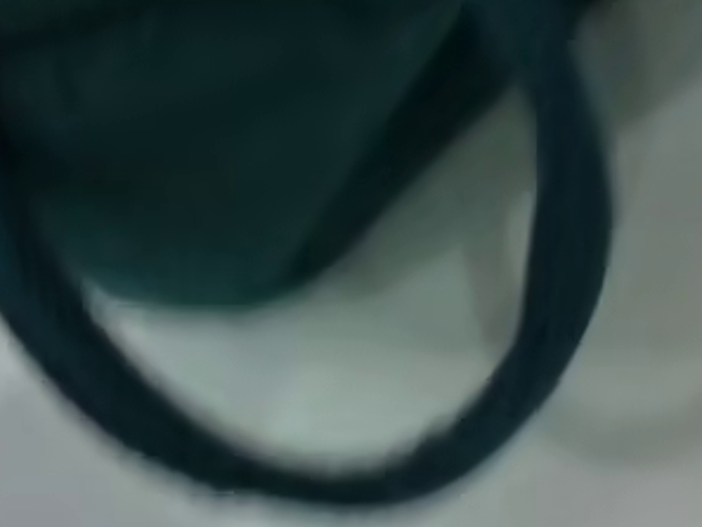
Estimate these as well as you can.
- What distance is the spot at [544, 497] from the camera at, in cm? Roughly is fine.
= 34
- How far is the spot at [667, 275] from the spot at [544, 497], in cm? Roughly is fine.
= 6
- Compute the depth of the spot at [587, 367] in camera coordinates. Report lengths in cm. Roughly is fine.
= 34
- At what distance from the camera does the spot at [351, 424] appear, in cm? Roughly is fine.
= 39
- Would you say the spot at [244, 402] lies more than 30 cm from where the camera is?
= Yes.
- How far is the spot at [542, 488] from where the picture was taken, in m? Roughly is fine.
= 0.34
